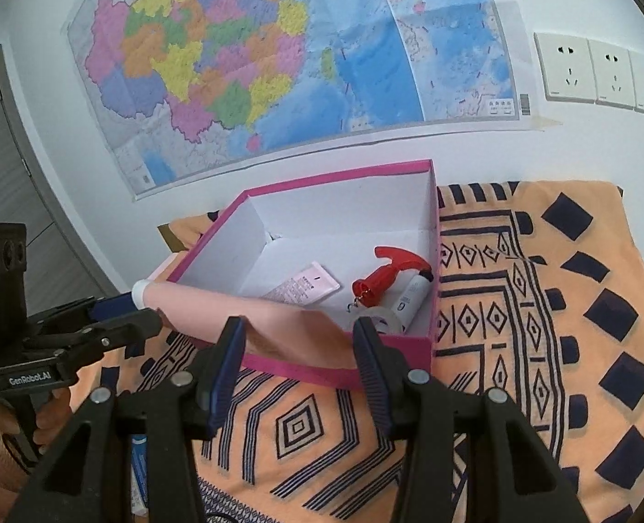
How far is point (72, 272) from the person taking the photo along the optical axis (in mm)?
1001

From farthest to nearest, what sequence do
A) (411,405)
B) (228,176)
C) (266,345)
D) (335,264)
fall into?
(228,176) > (335,264) > (266,345) > (411,405)

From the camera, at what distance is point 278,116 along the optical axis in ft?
1.258

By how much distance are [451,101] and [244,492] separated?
472 mm

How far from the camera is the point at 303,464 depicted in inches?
7.76

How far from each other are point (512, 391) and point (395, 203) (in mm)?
269

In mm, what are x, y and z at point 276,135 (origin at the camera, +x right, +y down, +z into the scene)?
(-69, -198, 408)

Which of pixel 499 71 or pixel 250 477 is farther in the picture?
pixel 499 71

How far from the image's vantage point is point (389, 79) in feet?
0.964

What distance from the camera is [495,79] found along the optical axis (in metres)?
0.237

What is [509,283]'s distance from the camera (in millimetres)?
270

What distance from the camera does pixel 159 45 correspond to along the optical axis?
1.110ft

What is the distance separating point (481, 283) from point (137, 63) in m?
0.705

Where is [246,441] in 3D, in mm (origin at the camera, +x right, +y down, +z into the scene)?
(-68, 175, 226)

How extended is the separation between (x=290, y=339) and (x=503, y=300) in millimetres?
252

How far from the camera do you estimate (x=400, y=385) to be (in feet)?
0.248

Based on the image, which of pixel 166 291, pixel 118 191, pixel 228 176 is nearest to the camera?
pixel 166 291

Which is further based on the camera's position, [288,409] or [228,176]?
[228,176]

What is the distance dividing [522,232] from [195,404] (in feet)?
1.268

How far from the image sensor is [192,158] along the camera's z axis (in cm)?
50.4

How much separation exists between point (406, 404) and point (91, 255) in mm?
1587

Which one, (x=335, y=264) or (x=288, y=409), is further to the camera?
(x=335, y=264)

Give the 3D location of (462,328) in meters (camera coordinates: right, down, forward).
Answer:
(0.143, 0.068, 0.254)
